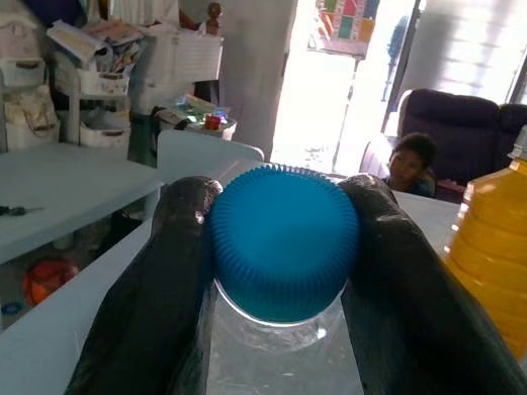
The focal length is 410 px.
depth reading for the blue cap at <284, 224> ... 8cm
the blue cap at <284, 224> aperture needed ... 3cm
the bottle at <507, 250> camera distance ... 23cm
